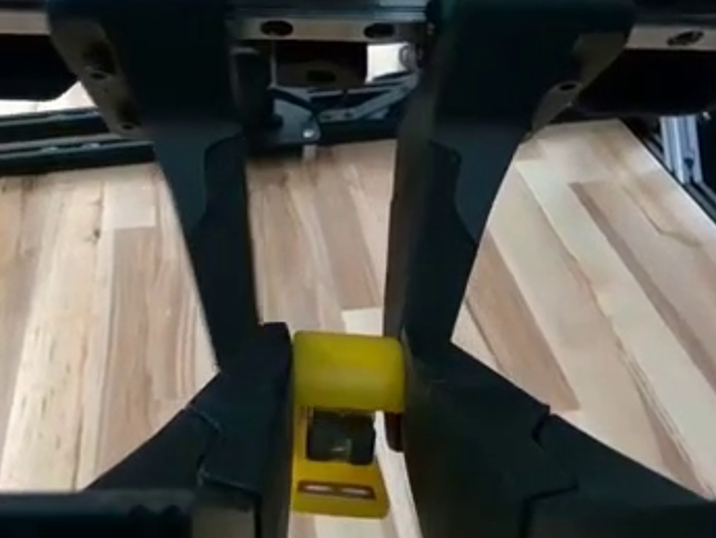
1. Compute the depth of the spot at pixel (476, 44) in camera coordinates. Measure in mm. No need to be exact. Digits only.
111
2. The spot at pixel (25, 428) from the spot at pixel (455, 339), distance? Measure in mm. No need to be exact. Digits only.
286
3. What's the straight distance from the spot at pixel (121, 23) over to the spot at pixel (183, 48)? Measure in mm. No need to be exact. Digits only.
10
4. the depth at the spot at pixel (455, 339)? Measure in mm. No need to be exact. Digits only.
472
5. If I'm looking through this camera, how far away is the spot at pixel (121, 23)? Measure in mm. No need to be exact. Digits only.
102
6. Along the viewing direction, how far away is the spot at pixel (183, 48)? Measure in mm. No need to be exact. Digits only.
106
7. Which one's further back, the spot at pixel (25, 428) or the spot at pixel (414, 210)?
spot at pixel (25, 428)
